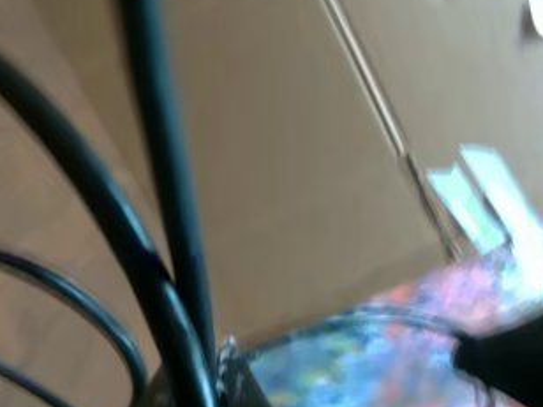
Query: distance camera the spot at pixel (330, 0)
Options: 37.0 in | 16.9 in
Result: 37.0 in
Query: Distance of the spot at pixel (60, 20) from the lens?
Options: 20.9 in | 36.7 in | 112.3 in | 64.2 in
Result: 36.7 in
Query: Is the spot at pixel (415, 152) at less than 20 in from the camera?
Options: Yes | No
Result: No
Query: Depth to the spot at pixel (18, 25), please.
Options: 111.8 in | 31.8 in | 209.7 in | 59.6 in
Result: 31.8 in
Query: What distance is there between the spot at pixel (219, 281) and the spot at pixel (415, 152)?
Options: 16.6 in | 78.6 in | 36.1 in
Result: 16.6 in
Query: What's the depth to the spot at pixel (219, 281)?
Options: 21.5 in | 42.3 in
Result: 42.3 in
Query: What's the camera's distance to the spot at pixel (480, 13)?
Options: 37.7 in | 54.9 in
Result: 37.7 in
